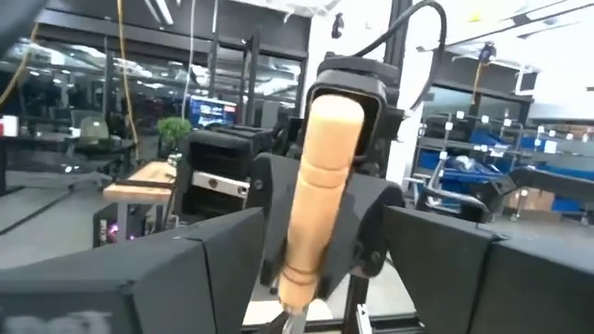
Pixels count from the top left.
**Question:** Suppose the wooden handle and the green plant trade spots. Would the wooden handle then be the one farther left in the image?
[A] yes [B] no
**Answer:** [A]

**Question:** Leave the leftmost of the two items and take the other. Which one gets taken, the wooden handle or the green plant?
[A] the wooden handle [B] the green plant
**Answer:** [A]

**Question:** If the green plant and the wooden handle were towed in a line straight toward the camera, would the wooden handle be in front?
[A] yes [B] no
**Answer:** [A]

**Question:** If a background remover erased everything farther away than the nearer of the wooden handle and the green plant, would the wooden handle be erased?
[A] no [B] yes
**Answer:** [A]

